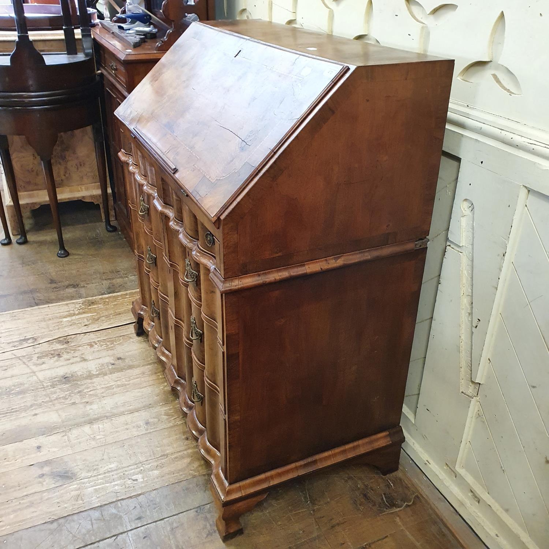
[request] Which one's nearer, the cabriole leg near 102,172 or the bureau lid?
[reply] bureau lid
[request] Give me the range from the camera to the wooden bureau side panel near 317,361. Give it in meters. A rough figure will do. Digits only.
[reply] 2.0
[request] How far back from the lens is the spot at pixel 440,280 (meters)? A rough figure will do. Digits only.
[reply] 2.1
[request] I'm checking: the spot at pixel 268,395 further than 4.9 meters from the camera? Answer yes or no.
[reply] No.
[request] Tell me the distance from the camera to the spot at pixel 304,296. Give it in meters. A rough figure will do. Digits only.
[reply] 1.9
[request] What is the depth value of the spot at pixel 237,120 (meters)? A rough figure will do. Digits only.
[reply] 1.9
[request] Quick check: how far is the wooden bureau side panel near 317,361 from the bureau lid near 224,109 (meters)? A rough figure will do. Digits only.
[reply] 0.6
